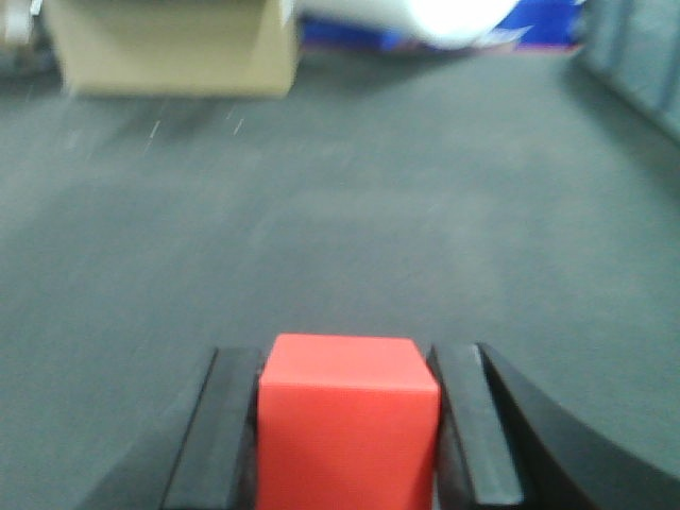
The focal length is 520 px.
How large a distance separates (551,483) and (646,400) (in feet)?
1.440

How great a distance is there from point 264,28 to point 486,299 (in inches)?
27.28

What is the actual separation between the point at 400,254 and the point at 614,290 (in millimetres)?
225

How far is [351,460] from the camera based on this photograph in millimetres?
99

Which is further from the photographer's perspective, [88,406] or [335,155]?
[335,155]

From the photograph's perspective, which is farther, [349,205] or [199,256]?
[349,205]

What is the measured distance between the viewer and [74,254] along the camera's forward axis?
0.622 metres

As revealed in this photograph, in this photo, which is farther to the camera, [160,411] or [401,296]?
[401,296]

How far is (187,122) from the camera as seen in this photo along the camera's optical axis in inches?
37.02

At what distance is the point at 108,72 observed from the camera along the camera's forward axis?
1.037 m

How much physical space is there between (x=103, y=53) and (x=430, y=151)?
664 millimetres

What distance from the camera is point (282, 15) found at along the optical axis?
3.182 ft

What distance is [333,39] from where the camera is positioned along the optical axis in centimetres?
133.8

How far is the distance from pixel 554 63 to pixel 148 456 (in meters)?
1.237

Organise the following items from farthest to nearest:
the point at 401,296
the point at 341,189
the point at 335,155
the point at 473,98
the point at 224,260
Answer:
1. the point at 473,98
2. the point at 335,155
3. the point at 341,189
4. the point at 224,260
5. the point at 401,296

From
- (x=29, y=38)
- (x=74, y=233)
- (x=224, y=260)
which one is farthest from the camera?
(x=29, y=38)

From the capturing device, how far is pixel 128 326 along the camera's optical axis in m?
0.521

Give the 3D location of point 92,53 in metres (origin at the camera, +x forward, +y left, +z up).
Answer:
(1.019, 0.476, 0.352)

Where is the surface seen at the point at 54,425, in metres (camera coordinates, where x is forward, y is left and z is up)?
(0.430, 0.232, -0.153)

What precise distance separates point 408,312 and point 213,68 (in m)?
0.713

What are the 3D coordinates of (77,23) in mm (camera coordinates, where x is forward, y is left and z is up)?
(989, 492, 397)

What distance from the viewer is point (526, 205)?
68.8 cm

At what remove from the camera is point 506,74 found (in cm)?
109.0
